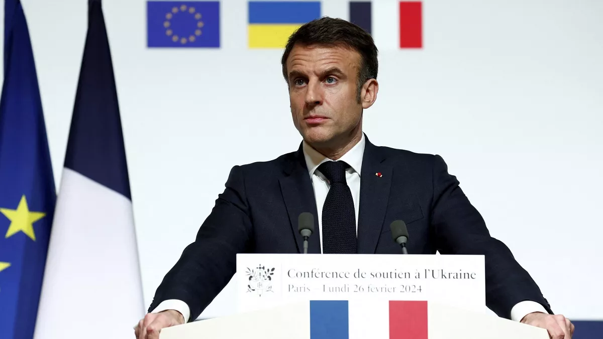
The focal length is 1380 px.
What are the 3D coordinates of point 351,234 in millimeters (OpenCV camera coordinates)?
(173, 225, 4773)

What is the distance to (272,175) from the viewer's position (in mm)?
5207

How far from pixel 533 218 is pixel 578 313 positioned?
0.58 m

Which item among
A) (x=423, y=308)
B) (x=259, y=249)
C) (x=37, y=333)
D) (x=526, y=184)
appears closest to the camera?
(x=423, y=308)

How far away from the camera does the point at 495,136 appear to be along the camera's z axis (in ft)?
25.8

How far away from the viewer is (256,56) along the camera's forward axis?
7957 mm

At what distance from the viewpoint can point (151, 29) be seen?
8.00m

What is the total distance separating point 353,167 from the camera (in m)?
5.14

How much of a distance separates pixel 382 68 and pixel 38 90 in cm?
197

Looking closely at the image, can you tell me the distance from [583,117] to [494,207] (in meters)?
0.77

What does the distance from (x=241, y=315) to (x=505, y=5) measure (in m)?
5.22

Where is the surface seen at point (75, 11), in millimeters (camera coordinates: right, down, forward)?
(-1321, -921, 8031)

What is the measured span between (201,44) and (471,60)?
5.15ft

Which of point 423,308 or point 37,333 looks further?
point 37,333

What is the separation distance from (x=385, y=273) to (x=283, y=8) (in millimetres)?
4957

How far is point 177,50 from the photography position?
26.3 feet

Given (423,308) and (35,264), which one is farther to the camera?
(35,264)

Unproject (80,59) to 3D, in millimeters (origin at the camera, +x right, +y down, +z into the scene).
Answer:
(-1281, -641, 7980)

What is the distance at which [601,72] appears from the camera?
8031 mm

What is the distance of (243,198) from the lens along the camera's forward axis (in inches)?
200

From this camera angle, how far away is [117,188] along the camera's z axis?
698 centimetres

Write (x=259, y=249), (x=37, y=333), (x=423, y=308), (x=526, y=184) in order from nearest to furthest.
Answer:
1. (x=423, y=308)
2. (x=259, y=249)
3. (x=37, y=333)
4. (x=526, y=184)

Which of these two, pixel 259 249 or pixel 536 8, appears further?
pixel 536 8
